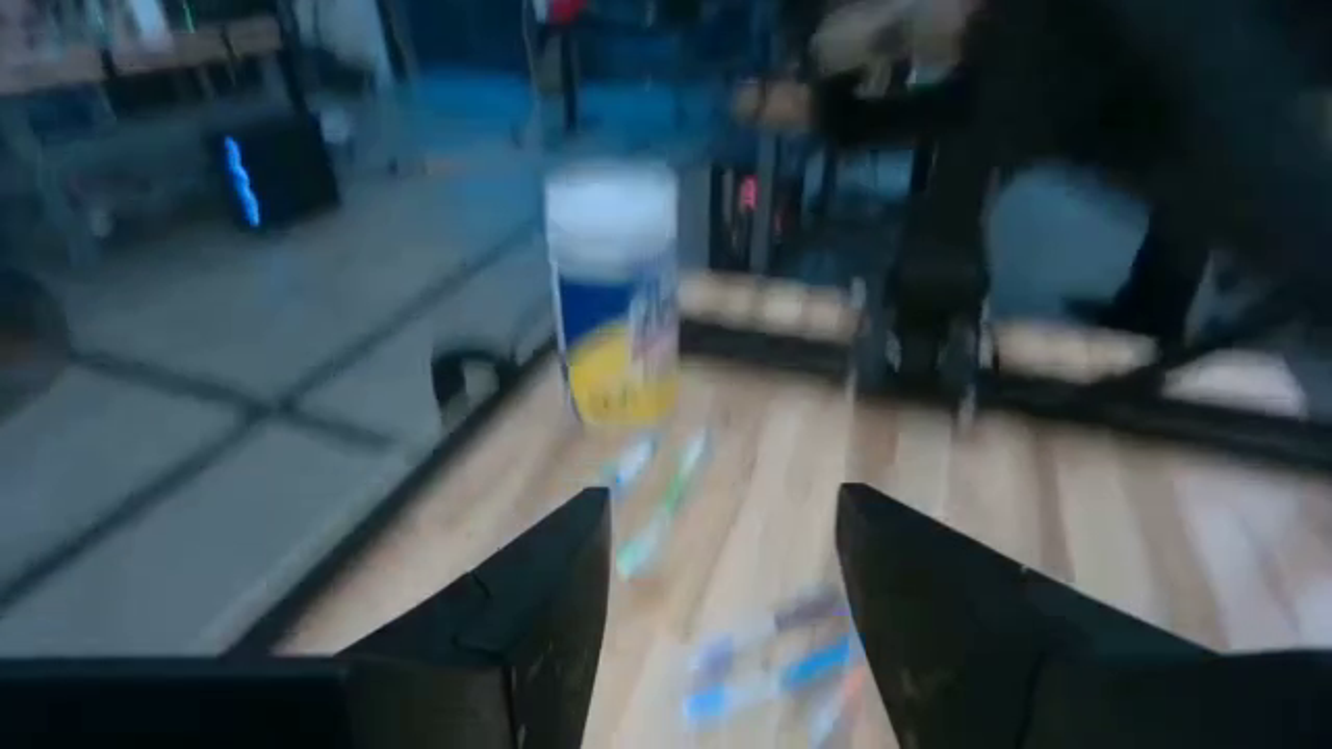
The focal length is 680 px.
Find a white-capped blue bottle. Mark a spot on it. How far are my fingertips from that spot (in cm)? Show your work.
Where the fingertips would meet: at (732, 499), depth ~ 11.0 cm
White-capped blue bottle: at (612, 198), depth ~ 52.0 cm
Forward = object depth - fingertip depth = 52.0 - 11.0 = 41.0 cm
Right of the fingertips ~ -5.4 cm
Down from the fingertips ~ -16.0 cm
Total distance = sqrt(forward**2 + right**2 + down**2) = sqrt(41.0**2 + (-5.4)**2 + (-16.0)**2) = 44.3 cm
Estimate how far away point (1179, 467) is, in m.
0.570
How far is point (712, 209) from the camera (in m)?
2.568
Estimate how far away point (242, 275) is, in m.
2.949
